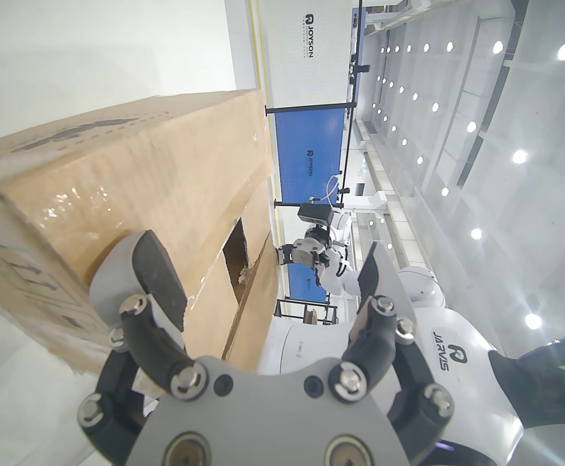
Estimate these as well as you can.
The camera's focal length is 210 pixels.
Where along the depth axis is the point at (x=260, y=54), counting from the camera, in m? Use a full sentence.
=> The z-distance from the camera to the point at (x=260, y=54) is 2.357 m.
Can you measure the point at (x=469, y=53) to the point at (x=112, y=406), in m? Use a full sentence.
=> The actual distance between the point at (x=469, y=53) and the point at (x=112, y=406) is close to 6.316 m.
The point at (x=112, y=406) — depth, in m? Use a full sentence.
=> From the look of it, the point at (x=112, y=406) is 0.061 m from the camera.
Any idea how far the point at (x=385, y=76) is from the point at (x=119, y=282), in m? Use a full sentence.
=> The point at (x=385, y=76) and the point at (x=119, y=282) sit about 7.844 m from each other.
